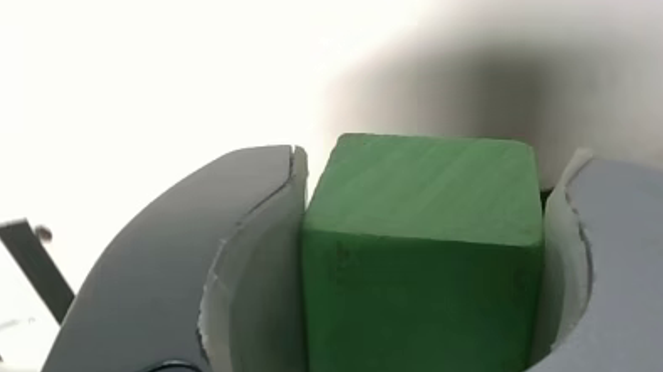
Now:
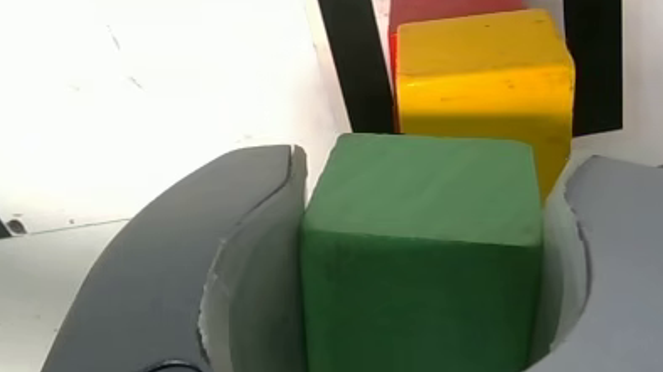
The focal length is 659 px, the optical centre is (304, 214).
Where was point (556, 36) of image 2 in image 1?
out of view
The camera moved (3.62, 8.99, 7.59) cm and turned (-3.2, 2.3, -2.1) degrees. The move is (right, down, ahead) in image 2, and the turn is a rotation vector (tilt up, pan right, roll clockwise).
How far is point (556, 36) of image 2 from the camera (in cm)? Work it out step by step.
Match in image 1: out of view, so can't triangulate
Estimated depth ≈ 16.0 cm
